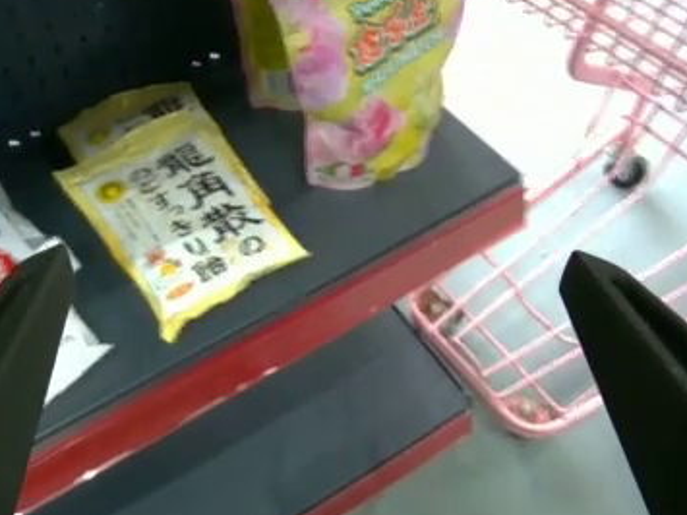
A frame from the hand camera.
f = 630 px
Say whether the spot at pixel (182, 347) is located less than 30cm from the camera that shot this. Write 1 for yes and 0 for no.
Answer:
0
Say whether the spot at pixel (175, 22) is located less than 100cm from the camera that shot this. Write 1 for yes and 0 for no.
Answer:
1
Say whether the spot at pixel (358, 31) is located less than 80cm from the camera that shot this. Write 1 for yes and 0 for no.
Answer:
1
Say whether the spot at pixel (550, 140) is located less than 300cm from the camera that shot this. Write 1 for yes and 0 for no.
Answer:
1
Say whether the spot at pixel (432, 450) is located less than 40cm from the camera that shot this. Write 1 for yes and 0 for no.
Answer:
0
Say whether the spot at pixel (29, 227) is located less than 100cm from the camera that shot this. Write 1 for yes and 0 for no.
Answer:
1
